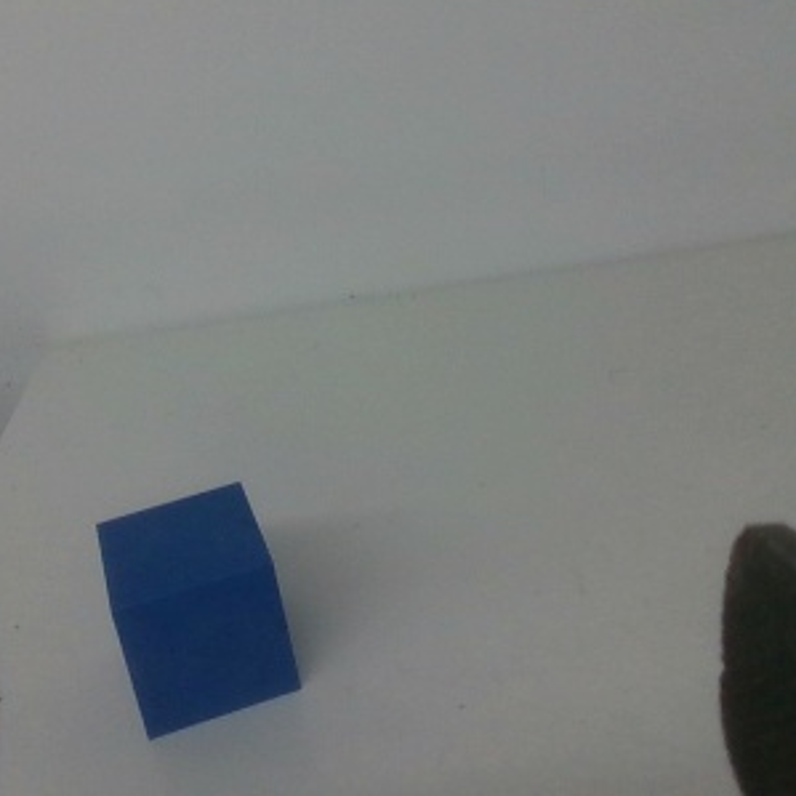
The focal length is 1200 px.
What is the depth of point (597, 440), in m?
0.49
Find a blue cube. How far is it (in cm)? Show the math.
Location: (195, 608)
Edge pixels: (167, 505), (229, 711)
Size in pixels = √((229 - 167)² + (711 - 505)²) = 215 px
True size ≈ 6.8 cm
Distance from the camera = focal length · true size / size in pixels = 1200 · 6.8 / 215 = 38.0 cm
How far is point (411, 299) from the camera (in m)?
0.64
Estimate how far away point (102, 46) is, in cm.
59.1
